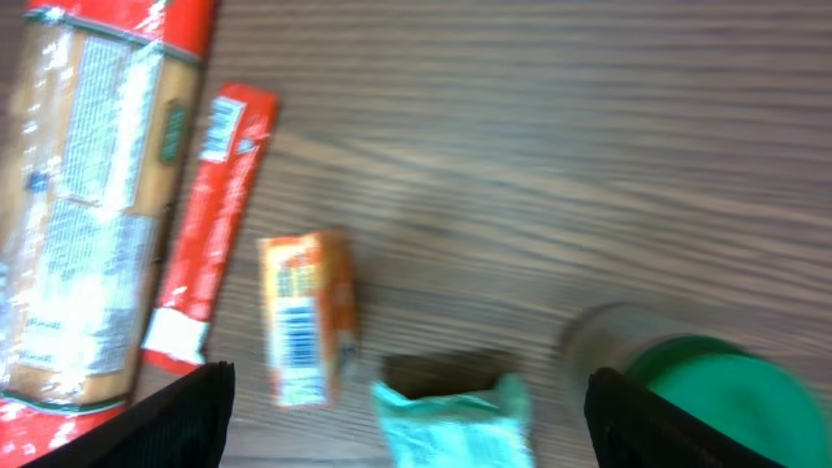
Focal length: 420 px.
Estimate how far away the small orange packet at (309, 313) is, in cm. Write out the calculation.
Actual size ≈ 7.3 cm
Edges: (303, 235), (317, 406)
Apparent size = sqrt((317 - 303)^2 + (406 - 235)^2) = 172 px
Depth = focal length * actual size / apparent size = 420 * 7.3 / 172 = 17.8 cm
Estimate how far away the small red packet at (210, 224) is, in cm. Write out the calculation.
Actual size ≈ 15.7 cm
Edges: (169, 371), (250, 87)
Apparent size = sqrt((250 - 169)^2 + (371 - 87)^2) = 295 px
Depth = focal length * actual size / apparent size = 420 * 15.7 / 295 = 22.4 cm
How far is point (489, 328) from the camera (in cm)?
22.1
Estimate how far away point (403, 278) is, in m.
0.223
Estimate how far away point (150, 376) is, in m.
0.231
